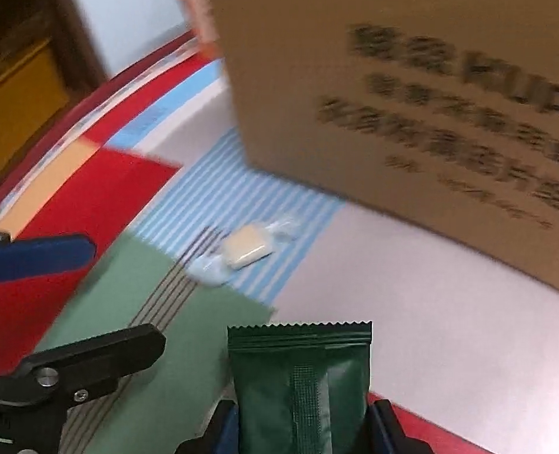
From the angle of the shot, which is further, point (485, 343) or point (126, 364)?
point (485, 343)

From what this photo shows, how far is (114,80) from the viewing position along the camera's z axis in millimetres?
350

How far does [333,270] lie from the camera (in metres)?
0.154

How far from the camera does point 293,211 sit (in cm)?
17.8

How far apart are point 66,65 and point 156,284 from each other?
41.10 inches

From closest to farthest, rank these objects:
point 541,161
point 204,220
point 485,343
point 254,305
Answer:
point 541,161 → point 485,343 → point 254,305 → point 204,220

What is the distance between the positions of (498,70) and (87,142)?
29.1cm

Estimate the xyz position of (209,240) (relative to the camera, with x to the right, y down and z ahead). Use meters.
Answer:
(-0.034, 0.006, 0.177)

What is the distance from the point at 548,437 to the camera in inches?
3.62

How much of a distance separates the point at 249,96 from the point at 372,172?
0.063 m

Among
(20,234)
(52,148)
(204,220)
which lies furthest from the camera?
(52,148)

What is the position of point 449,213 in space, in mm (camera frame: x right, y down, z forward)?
(70, -8, 141)

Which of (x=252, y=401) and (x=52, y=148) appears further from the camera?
(x=52, y=148)

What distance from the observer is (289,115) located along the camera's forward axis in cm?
15.3

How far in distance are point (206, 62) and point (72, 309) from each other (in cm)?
26.2

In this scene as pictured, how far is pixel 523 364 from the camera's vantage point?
0.370 ft

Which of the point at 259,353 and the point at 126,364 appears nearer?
the point at 126,364

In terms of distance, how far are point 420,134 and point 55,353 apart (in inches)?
5.34

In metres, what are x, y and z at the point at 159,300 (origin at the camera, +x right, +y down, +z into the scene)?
(-0.056, 0.032, 0.160)

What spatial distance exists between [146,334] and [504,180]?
0.430 feet

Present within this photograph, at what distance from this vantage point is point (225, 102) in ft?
0.861

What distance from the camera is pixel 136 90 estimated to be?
1.030 ft

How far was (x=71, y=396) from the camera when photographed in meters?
0.079
